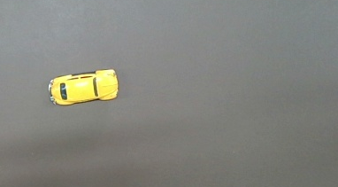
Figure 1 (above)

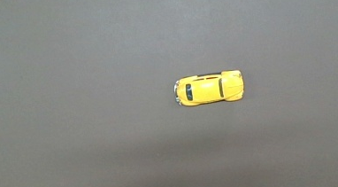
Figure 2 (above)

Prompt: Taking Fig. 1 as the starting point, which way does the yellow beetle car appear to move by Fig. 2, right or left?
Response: Right.

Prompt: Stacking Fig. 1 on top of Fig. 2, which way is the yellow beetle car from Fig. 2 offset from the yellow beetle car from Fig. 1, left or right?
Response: Right.

